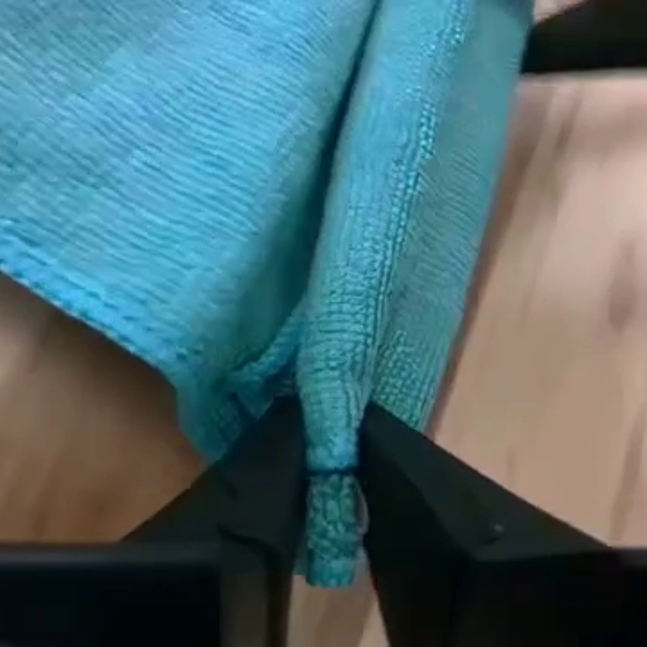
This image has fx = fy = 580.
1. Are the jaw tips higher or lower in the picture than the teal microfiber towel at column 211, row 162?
lower
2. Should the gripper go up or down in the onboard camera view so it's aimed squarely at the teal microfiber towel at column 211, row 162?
up
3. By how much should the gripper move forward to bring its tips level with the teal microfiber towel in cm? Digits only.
2.0
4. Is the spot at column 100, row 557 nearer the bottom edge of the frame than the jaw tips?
yes
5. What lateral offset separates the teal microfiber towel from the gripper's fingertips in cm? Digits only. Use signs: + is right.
-2.4
